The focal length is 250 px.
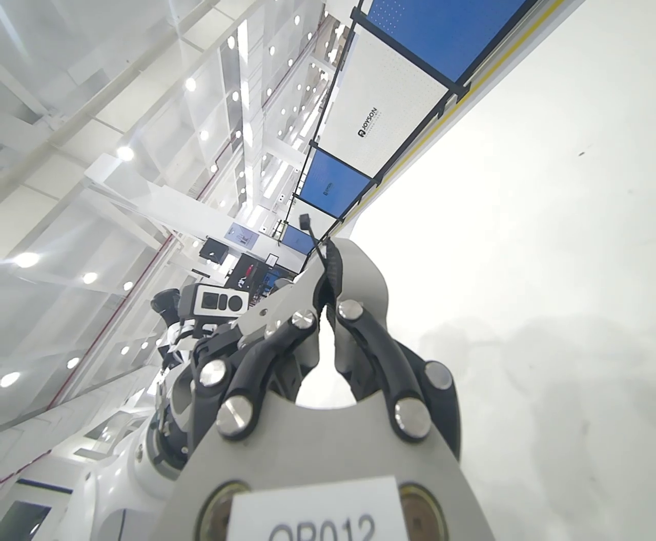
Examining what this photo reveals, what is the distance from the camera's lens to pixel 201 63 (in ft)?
13.116

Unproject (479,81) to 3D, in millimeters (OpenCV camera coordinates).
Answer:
(1074, -1291, 1693)

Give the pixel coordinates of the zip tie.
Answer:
(313, 237)

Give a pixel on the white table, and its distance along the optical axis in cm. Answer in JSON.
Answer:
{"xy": [512, 205], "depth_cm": 20.7}

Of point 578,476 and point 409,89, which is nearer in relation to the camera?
point 578,476

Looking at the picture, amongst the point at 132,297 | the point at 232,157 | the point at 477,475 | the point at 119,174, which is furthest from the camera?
the point at 232,157

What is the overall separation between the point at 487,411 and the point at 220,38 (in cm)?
589.3

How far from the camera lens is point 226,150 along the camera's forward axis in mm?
5667

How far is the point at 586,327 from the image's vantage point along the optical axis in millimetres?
124

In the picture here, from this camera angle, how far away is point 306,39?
5.641 meters

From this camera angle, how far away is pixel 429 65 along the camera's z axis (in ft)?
5.958

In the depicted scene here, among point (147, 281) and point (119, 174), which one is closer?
point (119, 174)

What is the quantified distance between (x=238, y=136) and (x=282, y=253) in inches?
134.85

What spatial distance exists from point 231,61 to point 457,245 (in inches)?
248.96

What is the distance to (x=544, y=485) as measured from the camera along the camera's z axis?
11.0 cm

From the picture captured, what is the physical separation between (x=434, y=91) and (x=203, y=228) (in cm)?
403.4

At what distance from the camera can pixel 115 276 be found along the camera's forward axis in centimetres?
464.4

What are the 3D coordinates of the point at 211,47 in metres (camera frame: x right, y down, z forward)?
(-2.120, -3.681, 3.984)

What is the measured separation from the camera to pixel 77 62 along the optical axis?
3132 mm
